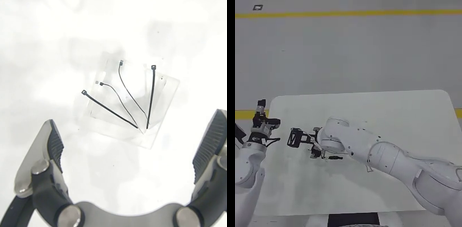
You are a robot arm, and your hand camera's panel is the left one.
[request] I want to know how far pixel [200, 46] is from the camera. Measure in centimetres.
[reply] Looks like 19.3 cm.
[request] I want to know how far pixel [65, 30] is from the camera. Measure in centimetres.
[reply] Looks like 20.1 cm.
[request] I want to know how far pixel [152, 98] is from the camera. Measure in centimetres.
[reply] Looks like 21.5 cm.
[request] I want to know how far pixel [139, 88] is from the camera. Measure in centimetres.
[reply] Looks like 21.3 cm.
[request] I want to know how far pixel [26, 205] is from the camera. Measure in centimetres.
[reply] Looks like 8.3 cm.
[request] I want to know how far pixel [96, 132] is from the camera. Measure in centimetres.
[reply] Looks like 23.5 cm.
